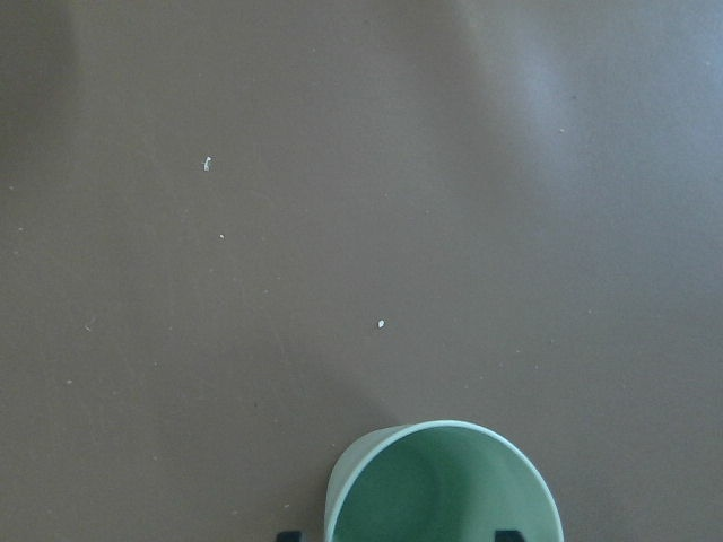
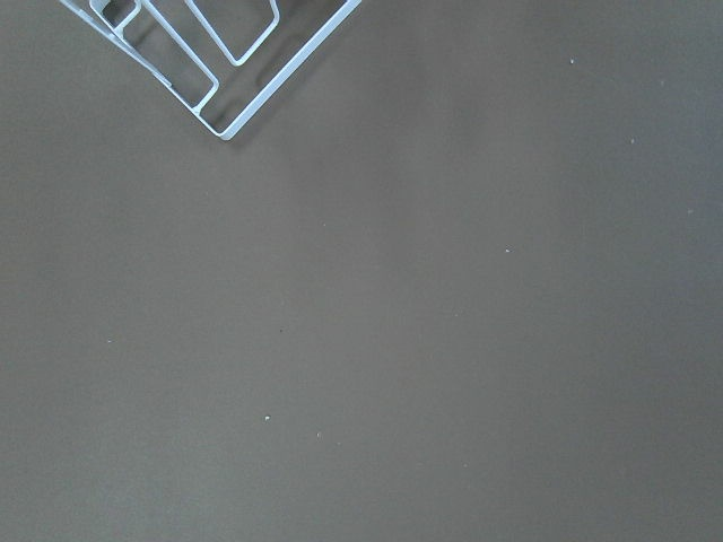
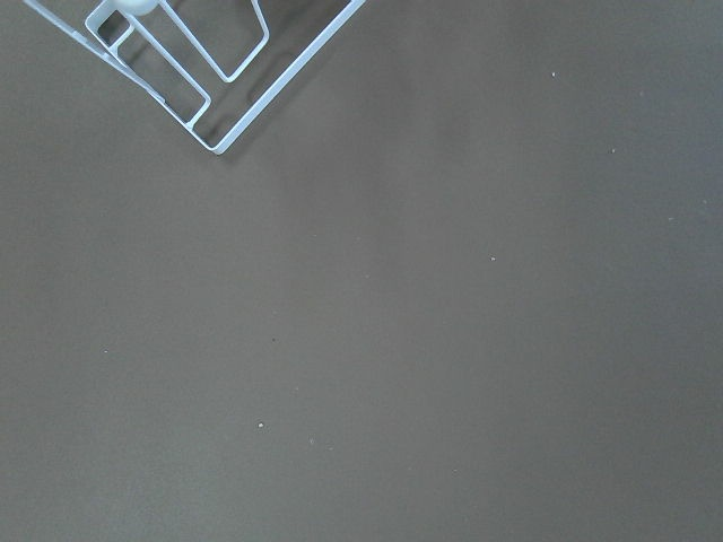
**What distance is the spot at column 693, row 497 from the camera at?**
14 inches

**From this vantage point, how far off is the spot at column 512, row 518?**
14 inches

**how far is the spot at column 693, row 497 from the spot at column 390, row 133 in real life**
13 inches

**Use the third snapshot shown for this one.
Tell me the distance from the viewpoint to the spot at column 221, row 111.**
15 inches

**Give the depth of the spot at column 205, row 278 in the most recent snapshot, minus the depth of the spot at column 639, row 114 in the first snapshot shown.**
3 inches

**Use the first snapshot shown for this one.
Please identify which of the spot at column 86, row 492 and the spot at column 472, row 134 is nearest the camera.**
The spot at column 86, row 492

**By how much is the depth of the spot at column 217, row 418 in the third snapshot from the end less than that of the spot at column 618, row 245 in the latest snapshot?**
5 inches

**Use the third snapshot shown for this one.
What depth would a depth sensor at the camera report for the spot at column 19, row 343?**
15 inches

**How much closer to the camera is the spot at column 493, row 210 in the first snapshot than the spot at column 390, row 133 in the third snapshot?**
4 inches

